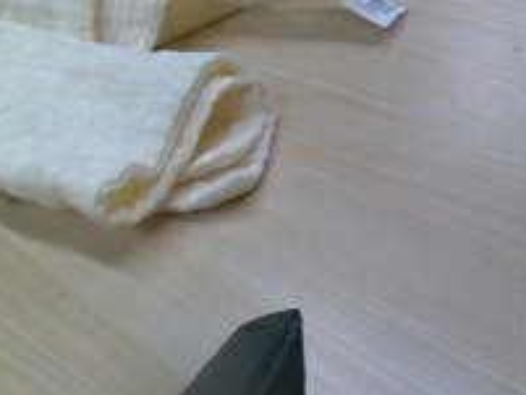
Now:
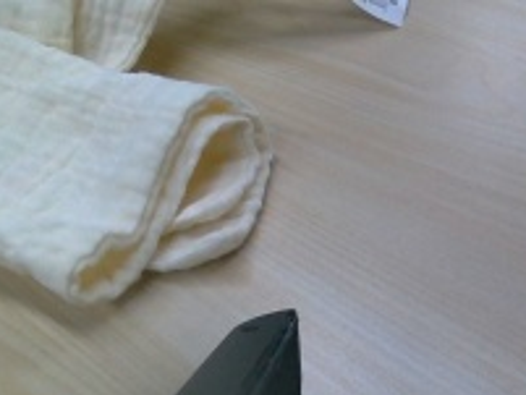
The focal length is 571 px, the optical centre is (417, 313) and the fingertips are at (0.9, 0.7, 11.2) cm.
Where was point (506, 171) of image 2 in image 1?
[472, 179]
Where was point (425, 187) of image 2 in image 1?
[396, 196]
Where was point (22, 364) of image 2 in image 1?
[10, 376]
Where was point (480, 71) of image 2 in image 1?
[447, 86]
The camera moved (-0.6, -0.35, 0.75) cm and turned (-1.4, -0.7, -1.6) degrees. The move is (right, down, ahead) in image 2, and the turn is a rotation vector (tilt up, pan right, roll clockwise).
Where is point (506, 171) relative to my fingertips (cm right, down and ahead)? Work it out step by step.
Match in image 1: (472, 179)
Lens distortion: small
Without the rotation = (472, 179) rotated by (1.4, 0.7, 1.6) degrees = (483, 166)
Parallax in x = 483 - 506 = -23 px
Pixels from centre = 483 - 417 = 66 px
Depth = (focal length * move right - pixels from centre * move ahead) / parallax = (571 * (-0.6) - 66 * 0.75) / (-23) = (-342.6 - 49.5) / (-23) = -392.1 / (-23) = 17.0 cm
Right of the camera = (x - centre x) * depth / focal length = (506 - 417) * 17.0 / 571 = 2.6 cm
Down from the camera = (y - centre y) * depth / focal length = (171 - 313) * 17.0 / 571 = -4.2 cm
From the fingertips = (right, down, depth) - fingertips = (2.6, -4.2, 17.0) - (0.9, 0.7, 11.2) = (1.7, -4.9, 5.8) cm
Would the fingertips close on that exact spot? no
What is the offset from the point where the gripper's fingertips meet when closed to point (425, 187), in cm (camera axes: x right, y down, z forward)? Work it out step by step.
Match in image 1: (396, 196)
Lens distortion: small
Without the rotation = (396, 196) rotated by (1.4, 0.7, 1.6) degrees = (406, 181)
Parallax in x = 406 - 425 = -19 px
Pixels from centre = 406 - 417 = -11 px
Depth = (focal length * move right - pixels from centre * move ahead) / parallax = (571 * (-0.6) - (-11) * 0.75) / (-19) = (-342.6 - (-8.25)) / (-19) = -334.35 / (-19) = 17.6 cm
Right of the camera = (x - centre x) * depth / focal length = (425 - 417) * 17.6 / 571 = 0.2 cm
Down from the camera = (y - centre y) * depth / focal length = (187 - 313) * 17.6 / 571 = -3.9 cm
From the fingertips = (right, down, depth) - fingertips = (0.2, -3.9, 17.6) - (0.9, 0.7, 11.2) = (-0.7, -4.6, 6.4) cm
Would the fingertips close on that exact spot? no
